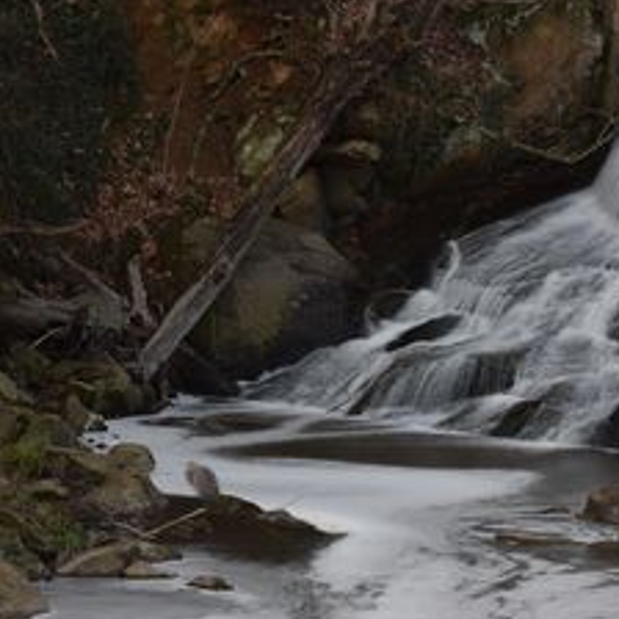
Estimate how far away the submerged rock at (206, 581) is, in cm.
820.3
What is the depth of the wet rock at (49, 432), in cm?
1052.3
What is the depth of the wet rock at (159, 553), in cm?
858.6
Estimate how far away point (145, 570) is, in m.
8.242
